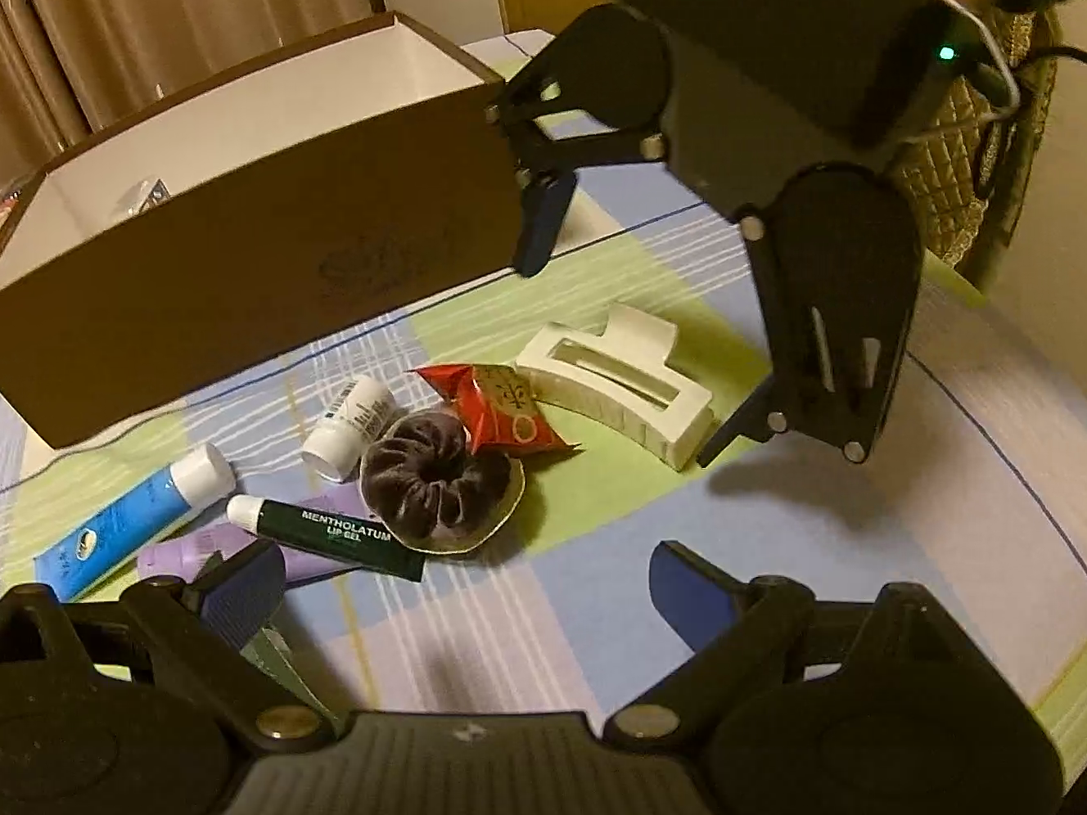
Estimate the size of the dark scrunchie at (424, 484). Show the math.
Actual span ≈ 4.8 cm
Opposite edges: (393, 529), (466, 434)
Span in the image = √((466 - 393)² + (529 - 434)²) = 120 px
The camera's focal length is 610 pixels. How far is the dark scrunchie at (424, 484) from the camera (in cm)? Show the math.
Distance from the camera = focal length · actual span / span in the image = 610 · 4.8 / 120 = 24.4 cm
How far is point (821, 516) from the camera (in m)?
0.214
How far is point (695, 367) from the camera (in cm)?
27.8
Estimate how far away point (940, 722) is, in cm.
4.7
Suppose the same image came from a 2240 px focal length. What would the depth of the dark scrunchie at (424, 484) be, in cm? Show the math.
Distance from the camera = focal length · actual span / span in the image = 2240 · 4.8 / 120 = 89.6 cm
